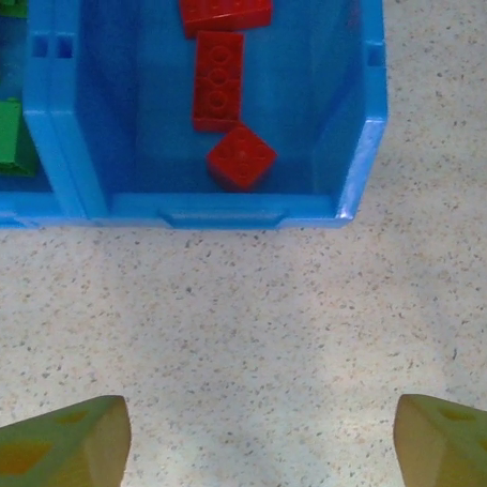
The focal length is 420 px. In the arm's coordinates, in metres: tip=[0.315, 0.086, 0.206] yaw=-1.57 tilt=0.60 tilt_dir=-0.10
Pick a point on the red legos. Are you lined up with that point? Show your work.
Red legos: at (222, 86)
Going straight down, the gripper lands at: (240, 352)
Gap right in the picture ≈ -0.012 m
Gap up in the picture ≈ 0.176 m
Picture right, in the arm's axes = (cos(yaw), sin(yaw)) = (cos(-1.57), sin(-1.57)) = (0.001, -1.000)
Picture up, in the arm's axes = (-sin(yaw), cos(yaw)) = (1.000, 0.001)
Move = gap right × picture right + gap up × picture up = -0.012 × (0.001, -1.000) + 0.176 × (1.000, 0.001) = (0.176, 0.012) m
New position = tip + move = (0.315, 0.086) + (0.176, 0.012) = (0.491, 0.098) m
Distance to move = √(0.176² + 0.012²) = 0.176 m
Lined up (within 0.02 m)? 0.176 ≥ 0.02, so no
